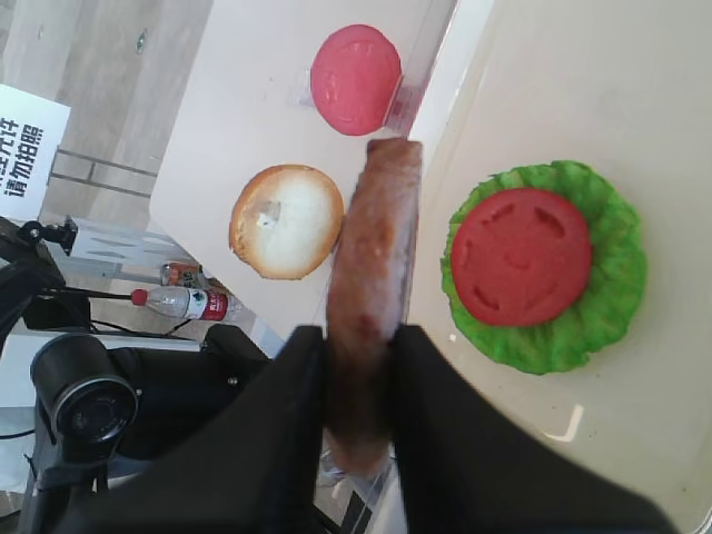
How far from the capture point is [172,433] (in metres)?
0.503

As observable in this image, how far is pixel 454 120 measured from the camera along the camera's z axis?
1.290 ft

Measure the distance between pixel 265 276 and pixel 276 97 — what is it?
24.8 centimetres

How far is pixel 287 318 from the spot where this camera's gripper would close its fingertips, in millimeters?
395

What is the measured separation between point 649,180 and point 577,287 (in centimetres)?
7.1

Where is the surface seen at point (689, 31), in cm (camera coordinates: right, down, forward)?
(17.4, -11.4, 28.8)

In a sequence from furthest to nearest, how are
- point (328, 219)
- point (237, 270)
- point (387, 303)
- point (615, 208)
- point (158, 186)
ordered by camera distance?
point (158, 186) > point (237, 270) > point (328, 219) > point (615, 208) > point (387, 303)

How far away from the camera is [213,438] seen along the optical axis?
7.5 cm

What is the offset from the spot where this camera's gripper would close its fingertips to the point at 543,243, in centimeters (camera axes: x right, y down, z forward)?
(10.1, -2.8, 17.5)

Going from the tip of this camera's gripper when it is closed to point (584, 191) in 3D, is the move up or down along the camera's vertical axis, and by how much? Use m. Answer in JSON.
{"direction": "up", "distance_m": 0.056}

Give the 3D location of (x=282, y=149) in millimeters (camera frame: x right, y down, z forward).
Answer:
(-80, -103, 566)

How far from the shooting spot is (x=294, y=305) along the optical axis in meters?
0.506

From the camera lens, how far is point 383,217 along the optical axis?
113mm

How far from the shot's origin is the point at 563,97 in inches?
13.17

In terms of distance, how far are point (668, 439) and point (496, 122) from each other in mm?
212

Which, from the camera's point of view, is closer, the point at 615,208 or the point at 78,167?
the point at 615,208

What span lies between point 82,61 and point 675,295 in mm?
3606

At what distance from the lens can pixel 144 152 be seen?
3.472 meters

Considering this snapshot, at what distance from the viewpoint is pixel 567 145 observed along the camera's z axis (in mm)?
328

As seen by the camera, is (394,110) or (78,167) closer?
(394,110)

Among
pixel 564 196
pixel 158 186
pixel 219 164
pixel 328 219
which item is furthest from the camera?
pixel 158 186

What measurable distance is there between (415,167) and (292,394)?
0.196ft

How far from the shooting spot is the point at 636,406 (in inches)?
10.92

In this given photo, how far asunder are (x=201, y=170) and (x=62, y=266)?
89.9 centimetres

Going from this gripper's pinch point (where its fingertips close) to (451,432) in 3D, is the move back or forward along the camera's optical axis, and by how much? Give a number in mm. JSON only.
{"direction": "back", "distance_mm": 46}

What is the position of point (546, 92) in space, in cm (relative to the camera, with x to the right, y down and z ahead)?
(11.8, -9.8, 34.3)

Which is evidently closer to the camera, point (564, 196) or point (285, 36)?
point (564, 196)
